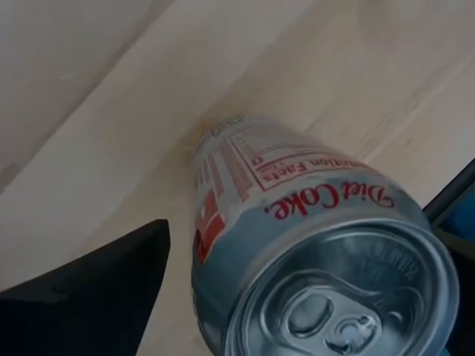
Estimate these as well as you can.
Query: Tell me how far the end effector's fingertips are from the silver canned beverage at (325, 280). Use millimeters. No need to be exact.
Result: 43 millimetres.
